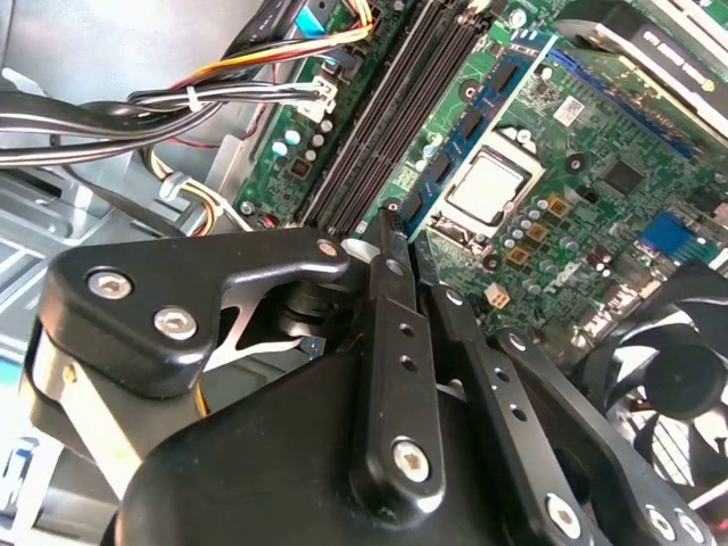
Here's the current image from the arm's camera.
viewer distance to the surface at [587, 213] ... 27 cm.
camera-nearest of the surface at [425, 332] and the surface at [236, 64] ... The surface at [425, 332].
distance from the surface at [188, 114] to the surface at [280, 48] ... 5 cm.
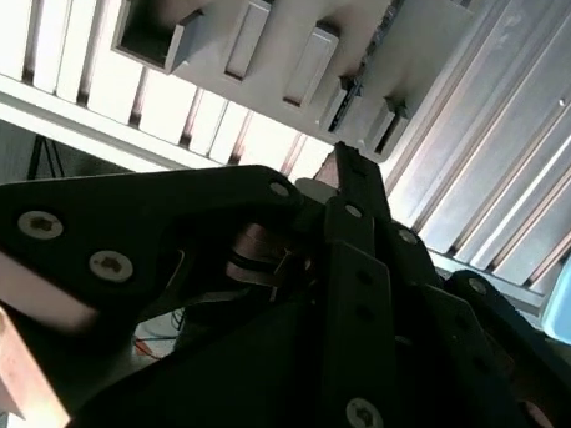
viewer distance to the surface at [24, 290] ... 7 cm.
camera-nearest of the surface at [218, 160] and the surface at [370, 247] ... The surface at [370, 247].
distance from the surface at [287, 140] to the surface at [24, 290] ... 31 cm.
